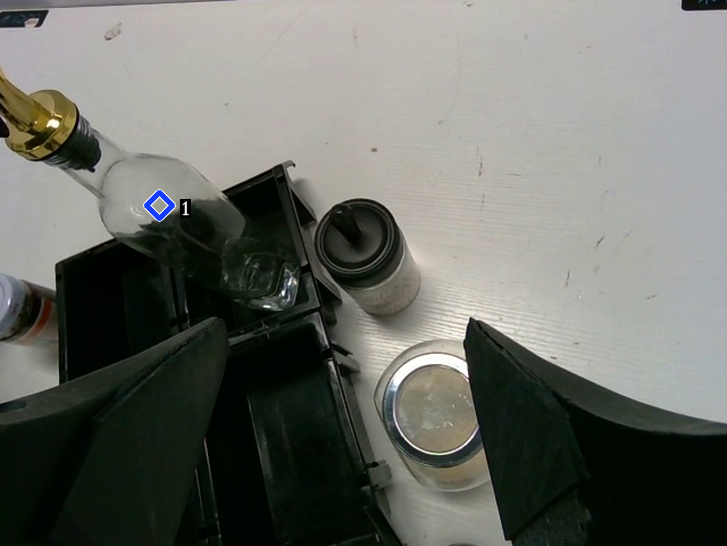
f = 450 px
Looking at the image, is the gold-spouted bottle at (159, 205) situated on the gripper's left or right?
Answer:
Left.
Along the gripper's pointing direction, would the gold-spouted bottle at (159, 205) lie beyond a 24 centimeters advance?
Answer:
No.
